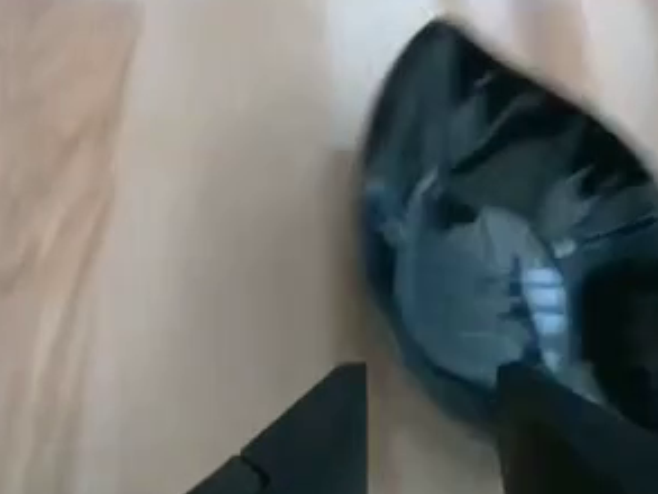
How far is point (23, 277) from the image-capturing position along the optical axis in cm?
12.0

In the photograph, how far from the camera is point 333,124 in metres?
0.16

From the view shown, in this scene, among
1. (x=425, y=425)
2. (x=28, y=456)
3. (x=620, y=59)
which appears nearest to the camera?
(x=28, y=456)

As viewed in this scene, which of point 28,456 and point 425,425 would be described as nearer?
point 28,456

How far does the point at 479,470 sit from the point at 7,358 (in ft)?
0.28

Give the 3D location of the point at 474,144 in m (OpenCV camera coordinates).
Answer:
(0.033, -0.023, 0.162)

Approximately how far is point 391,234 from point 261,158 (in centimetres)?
3.2

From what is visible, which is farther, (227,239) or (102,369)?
(227,239)

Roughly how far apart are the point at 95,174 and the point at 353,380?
0.07 m

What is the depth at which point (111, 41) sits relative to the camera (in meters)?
0.15

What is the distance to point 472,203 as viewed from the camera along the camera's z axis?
0.528 feet

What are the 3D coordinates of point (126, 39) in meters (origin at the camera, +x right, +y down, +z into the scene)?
(-0.041, -0.042, 0.151)

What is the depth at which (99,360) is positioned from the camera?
119 mm

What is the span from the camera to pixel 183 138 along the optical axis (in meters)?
0.14

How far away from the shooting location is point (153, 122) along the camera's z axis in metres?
0.14

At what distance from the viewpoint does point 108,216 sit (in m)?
0.13

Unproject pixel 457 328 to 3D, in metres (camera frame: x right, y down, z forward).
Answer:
(0.026, 0.017, 0.146)

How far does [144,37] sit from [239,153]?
32mm

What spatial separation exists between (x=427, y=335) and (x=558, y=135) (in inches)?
2.36

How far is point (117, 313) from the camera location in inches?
4.88

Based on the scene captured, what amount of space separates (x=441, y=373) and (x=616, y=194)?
6.5cm

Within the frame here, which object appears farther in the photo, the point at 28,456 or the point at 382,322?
the point at 382,322

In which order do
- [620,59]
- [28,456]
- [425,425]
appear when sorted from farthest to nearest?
[620,59]
[425,425]
[28,456]
